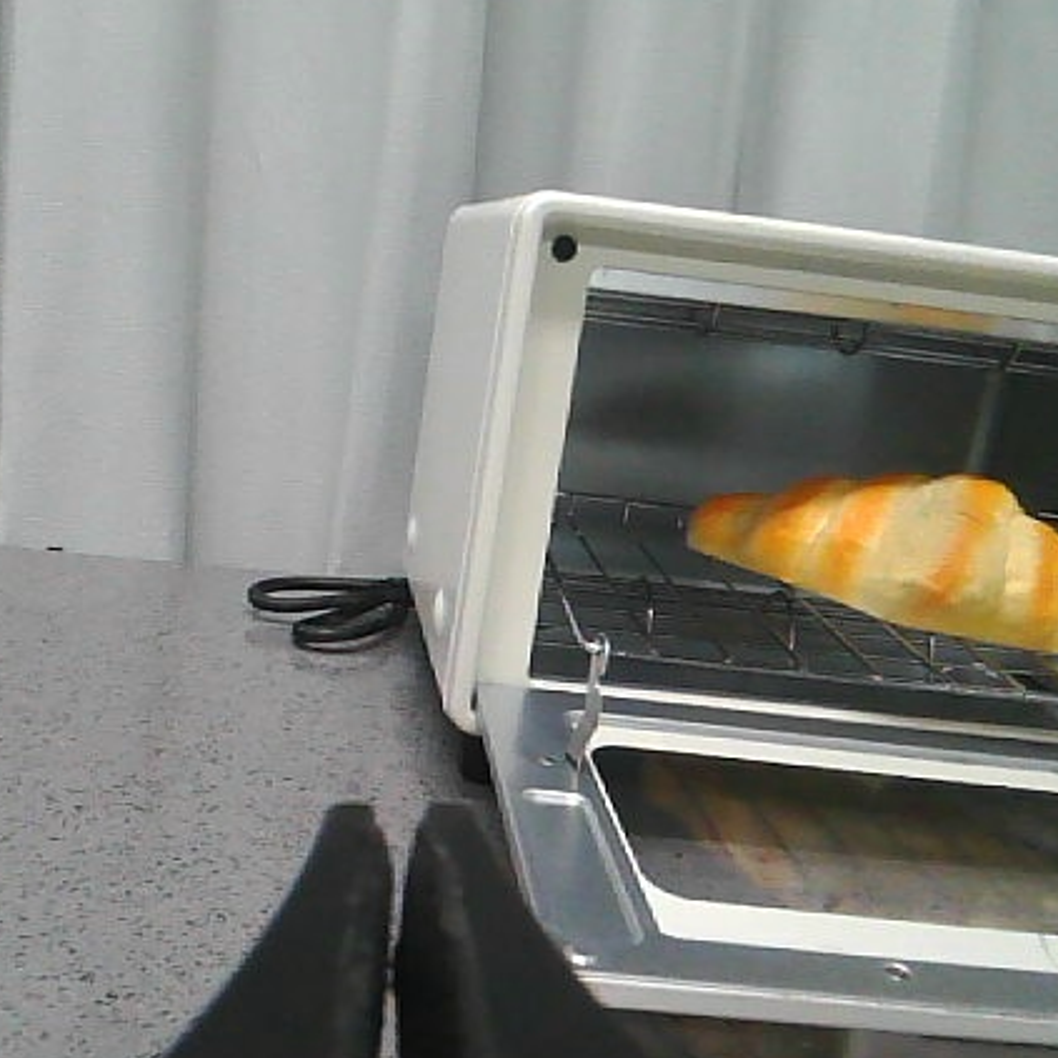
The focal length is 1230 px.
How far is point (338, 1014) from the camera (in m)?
0.08
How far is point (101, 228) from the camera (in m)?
0.63
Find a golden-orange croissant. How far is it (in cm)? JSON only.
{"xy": [921, 554], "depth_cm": 40.8}
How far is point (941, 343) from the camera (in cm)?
47.0
